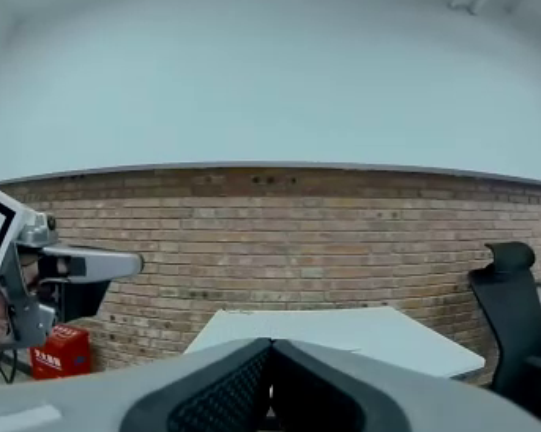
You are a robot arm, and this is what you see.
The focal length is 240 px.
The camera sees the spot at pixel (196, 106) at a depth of 117 cm.
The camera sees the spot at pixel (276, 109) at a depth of 115 cm.
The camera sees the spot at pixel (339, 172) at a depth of 121 cm.
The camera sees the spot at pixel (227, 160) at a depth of 112 cm.
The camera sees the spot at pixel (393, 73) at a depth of 115 cm.
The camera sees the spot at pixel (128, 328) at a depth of 117 cm.
